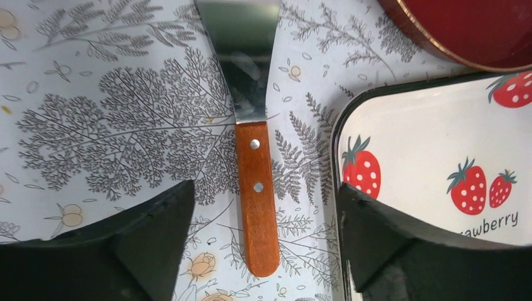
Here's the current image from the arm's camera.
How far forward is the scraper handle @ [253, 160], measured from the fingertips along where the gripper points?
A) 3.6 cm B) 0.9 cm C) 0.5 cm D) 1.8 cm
A)
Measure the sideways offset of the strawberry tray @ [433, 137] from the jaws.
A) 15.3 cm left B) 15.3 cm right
B)
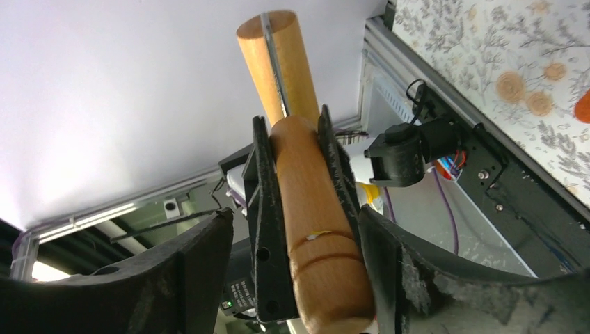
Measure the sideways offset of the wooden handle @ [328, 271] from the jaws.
1.2 cm right
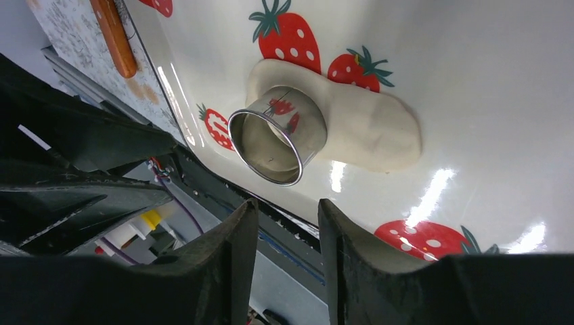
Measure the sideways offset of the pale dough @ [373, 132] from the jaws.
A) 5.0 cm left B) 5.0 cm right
B)
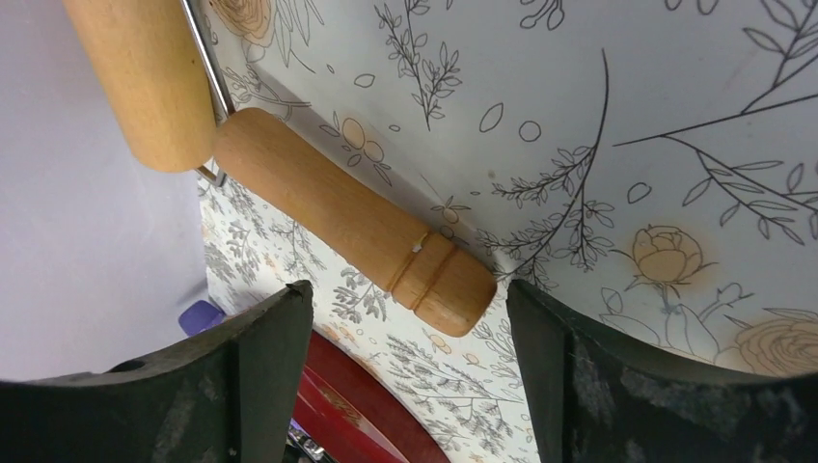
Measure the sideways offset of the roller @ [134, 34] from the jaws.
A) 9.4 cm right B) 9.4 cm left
B)
